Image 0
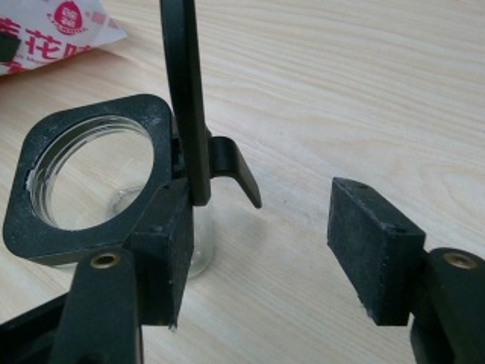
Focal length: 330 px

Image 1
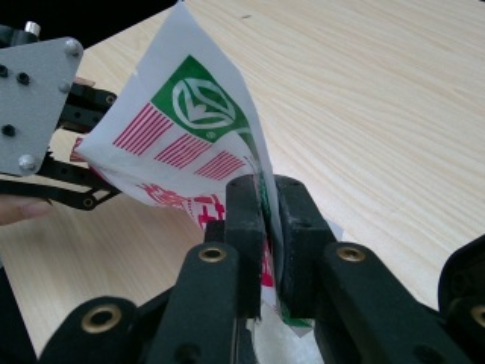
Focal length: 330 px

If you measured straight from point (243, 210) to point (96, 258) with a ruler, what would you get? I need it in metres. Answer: Around 0.220 m, point to point.
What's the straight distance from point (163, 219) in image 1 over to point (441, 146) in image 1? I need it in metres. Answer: Straight line: 0.255 m.
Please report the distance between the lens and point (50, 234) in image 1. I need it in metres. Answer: The camera is 0.280 m from point (50, 234) in image 1.
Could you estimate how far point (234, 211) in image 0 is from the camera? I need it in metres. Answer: Point (234, 211) in image 0 sits about 0.212 m away.
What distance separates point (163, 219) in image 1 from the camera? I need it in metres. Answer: Depth: 0.279 m.
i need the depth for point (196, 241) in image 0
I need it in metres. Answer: Roughly 0.205 m from the viewpoint.
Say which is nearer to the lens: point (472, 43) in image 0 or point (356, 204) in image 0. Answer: Point (356, 204) in image 0 is closer.
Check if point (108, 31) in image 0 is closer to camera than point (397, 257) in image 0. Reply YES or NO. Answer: NO
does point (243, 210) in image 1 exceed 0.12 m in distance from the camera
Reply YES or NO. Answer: NO
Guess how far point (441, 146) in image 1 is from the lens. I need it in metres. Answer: 0.297 m, roughly.
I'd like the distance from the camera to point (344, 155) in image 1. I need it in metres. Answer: Its depth is about 0.301 m.
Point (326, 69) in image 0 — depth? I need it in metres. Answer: That's 0.257 m.
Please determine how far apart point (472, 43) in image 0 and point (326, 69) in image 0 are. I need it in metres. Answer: They're about 0.109 m apart.
